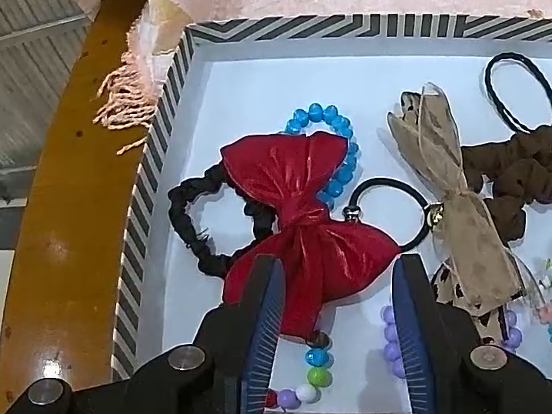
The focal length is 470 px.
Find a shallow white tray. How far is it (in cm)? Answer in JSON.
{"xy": [239, 77], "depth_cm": 31.1}
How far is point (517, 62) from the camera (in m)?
0.308
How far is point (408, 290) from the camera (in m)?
0.105
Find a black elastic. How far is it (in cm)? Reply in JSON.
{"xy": [513, 55], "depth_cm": 30.3}
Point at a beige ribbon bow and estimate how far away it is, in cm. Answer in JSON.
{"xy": [423, 128], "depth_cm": 24.2}
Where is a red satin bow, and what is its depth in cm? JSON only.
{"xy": [329, 257], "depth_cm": 22.2}
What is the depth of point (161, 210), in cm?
24.8
